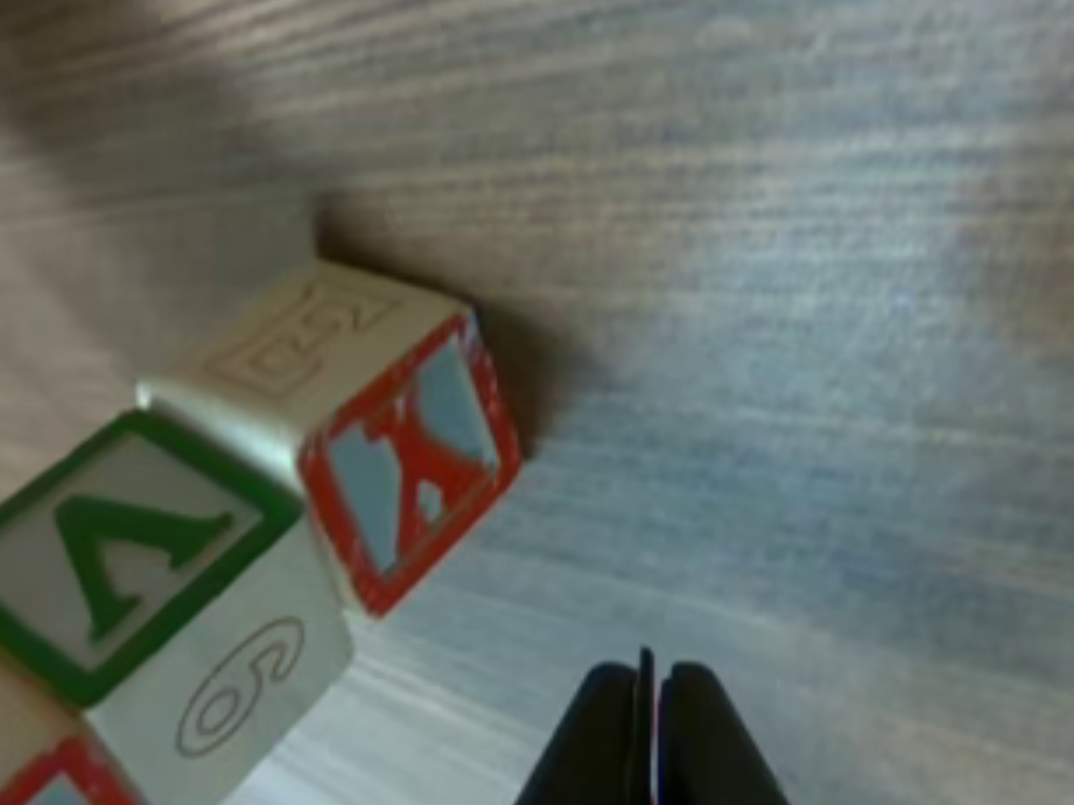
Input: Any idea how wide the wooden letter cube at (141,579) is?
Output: The wooden letter cube at (141,579) measures 39 mm across.
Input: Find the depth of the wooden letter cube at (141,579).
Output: The wooden letter cube at (141,579) lies at roughly 116 mm from the camera.
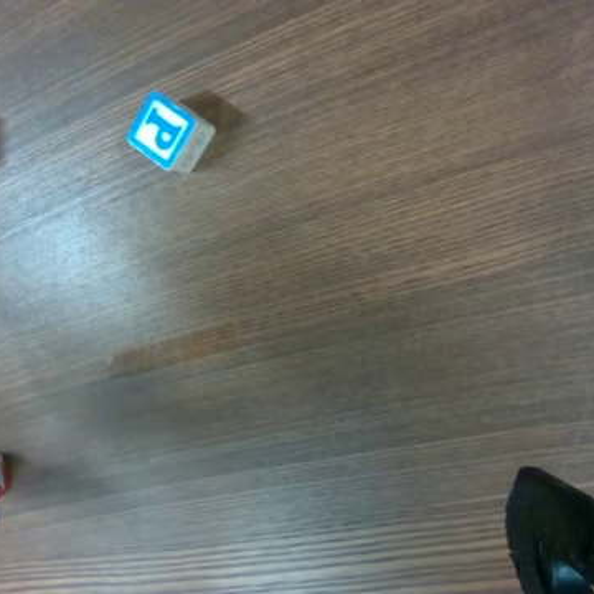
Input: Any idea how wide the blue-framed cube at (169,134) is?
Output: The blue-framed cube at (169,134) measures 39 mm across.
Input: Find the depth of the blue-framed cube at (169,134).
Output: The blue-framed cube at (169,134) lies at roughly 270 mm from the camera.
